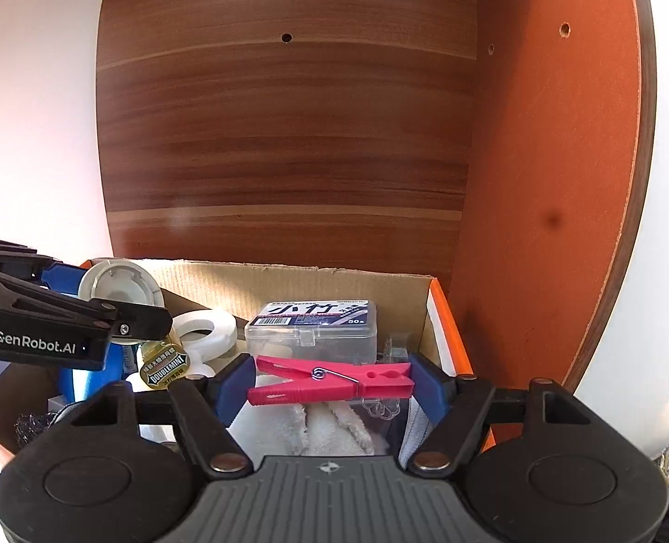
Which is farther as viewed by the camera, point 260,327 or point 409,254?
point 409,254

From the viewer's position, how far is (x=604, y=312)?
0.411ft

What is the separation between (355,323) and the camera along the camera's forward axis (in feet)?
0.643

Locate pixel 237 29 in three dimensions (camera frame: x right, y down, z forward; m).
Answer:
(-0.073, -0.187, 0.208)

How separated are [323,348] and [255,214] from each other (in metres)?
0.134

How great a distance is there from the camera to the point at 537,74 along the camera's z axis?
15.5 centimetres

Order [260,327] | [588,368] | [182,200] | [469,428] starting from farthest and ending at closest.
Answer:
[182,200] > [260,327] > [588,368] > [469,428]

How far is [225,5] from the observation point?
198 mm

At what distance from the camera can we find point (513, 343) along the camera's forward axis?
7.95 inches

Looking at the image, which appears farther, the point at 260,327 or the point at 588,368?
the point at 260,327

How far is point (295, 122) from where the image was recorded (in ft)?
0.800

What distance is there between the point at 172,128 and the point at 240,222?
9.9 centimetres

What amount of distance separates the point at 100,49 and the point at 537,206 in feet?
1.170

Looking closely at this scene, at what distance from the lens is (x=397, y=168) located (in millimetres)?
263

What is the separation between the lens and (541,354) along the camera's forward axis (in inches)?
6.64

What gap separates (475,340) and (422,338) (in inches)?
2.20

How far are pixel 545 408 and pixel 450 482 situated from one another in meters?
0.043

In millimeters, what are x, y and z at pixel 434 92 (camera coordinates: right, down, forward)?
(79, -141, 237)

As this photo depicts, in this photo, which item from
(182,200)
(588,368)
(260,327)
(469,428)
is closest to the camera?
(469,428)

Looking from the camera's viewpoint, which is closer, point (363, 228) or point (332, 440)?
point (332, 440)

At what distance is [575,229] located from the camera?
0.142 metres

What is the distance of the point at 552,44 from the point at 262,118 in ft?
0.682

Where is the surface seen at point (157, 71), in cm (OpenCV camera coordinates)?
(-14.2, -16.3, 21.6)
